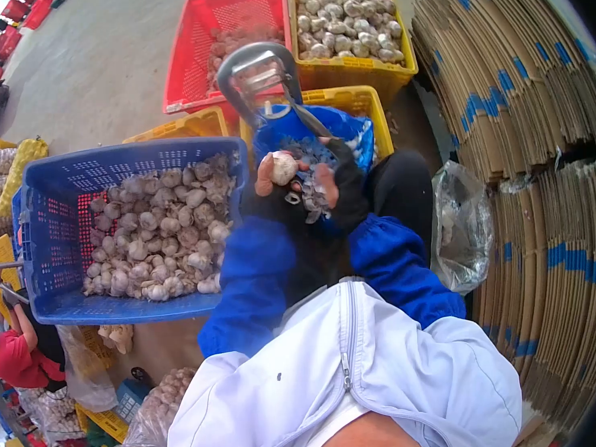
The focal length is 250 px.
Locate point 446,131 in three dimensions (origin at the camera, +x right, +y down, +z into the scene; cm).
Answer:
(55.4, -32.7, 74.2)

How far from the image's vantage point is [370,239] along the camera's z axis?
1.193 feet

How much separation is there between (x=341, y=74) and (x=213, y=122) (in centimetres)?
45.8

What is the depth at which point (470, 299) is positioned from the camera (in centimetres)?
72.9

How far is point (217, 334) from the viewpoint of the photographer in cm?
32.7

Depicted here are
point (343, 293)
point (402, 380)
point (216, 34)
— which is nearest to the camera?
point (402, 380)

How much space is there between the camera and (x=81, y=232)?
58.1 cm

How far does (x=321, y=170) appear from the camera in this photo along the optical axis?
36.1cm

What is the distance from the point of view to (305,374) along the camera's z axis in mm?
214

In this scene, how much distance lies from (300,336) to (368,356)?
7.8 cm

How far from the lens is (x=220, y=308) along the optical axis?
0.37m

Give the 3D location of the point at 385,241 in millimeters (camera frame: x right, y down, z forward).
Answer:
(130, 26, 353)

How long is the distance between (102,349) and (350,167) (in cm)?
155.4

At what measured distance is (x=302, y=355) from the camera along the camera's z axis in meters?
0.23

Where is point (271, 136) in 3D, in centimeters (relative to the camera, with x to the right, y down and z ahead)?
(-5.7, -20.0, 54.3)

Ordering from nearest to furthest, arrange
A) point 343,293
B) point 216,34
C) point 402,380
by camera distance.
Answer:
point 402,380 → point 343,293 → point 216,34

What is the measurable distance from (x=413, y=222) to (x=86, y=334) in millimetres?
1567

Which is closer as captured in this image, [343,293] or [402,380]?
[402,380]

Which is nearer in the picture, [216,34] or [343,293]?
[343,293]

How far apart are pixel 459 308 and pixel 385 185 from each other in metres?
0.27

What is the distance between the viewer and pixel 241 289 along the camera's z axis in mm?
369

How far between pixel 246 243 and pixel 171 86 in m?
0.66
